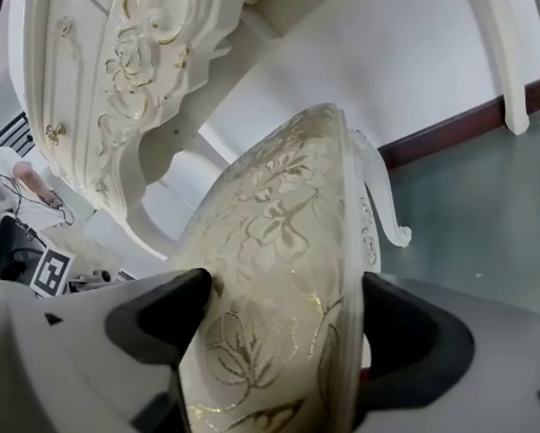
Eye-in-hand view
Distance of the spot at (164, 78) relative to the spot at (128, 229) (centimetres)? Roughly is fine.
About 43cm

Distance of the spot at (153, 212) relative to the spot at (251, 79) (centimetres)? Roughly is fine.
About 104cm

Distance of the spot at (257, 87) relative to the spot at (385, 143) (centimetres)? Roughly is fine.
About 45cm

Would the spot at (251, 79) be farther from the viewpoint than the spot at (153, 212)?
No

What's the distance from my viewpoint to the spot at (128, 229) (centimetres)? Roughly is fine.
About 39cm

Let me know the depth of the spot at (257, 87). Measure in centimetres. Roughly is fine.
About 46cm

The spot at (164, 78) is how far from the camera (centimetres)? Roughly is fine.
About 8cm

